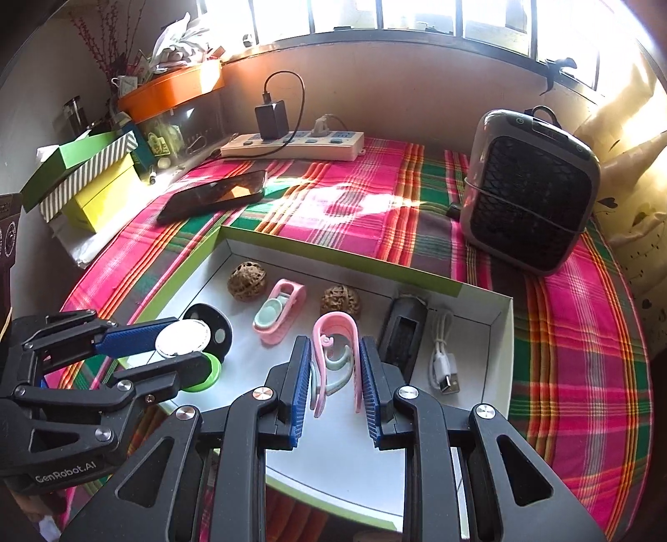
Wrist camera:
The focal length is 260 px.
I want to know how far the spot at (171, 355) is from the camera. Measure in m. approximately 0.109 m
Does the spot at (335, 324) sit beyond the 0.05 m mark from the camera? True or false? true
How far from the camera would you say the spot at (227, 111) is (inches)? approximately 19.6 in
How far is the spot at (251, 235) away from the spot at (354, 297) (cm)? approximately 10.1 cm
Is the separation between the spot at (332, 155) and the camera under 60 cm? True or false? true
